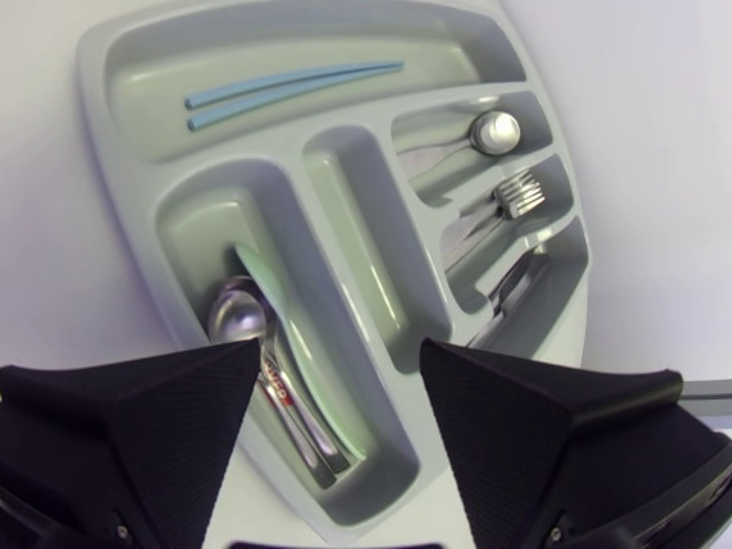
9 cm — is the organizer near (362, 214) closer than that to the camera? no
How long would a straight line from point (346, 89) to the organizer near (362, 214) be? roughly 9.3 cm
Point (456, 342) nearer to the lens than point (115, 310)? no
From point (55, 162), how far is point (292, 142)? roughly 11.5 cm
